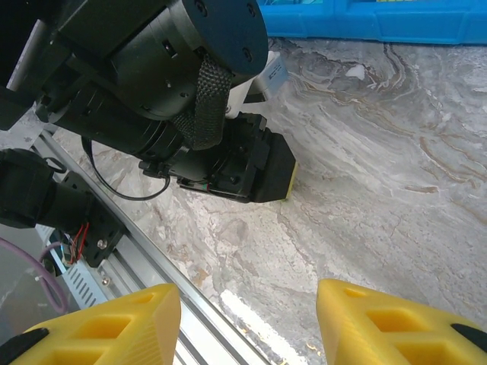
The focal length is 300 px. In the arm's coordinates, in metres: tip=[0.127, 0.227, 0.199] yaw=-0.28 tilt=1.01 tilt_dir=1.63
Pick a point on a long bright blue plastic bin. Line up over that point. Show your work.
Long bright blue plastic bin: at (442, 22)
Spot straight below the gripper: (356, 318)
Offset right in the image ≈ 0.121 m
Offset up in the image ≈ 0.220 m
Image right, in the arm's axes = (cos(yaw), sin(yaw)) = (cos(-0.28), sin(-0.28)) = (0.961, -0.276)
Image up, in the arm's axes = (-sin(yaw), cos(yaw)) = (0.276, 0.961)
Move = offset right × image right + offset up × image up = 0.121 × (0.961, -0.276) + 0.220 × (0.276, 0.961) = (0.177, 0.178) m
Target = tip + move = (0.127, 0.227) + (0.177, 0.178) = (0.304, 0.405) m
Length of the move = √(0.177² + 0.178²) = 0.251 m
Lined up before moving (within 0.02 m)? 0.251 ≥ 0.02, so no
